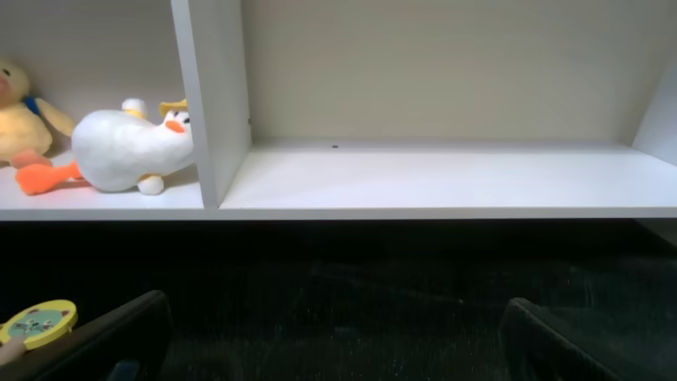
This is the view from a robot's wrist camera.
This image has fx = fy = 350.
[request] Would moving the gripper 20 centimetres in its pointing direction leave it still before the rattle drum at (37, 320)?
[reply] No
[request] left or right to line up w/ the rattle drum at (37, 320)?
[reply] The answer is left.
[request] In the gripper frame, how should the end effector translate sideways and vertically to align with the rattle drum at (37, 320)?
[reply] Go 25.6 centimetres left and 15.9 centimetres down.
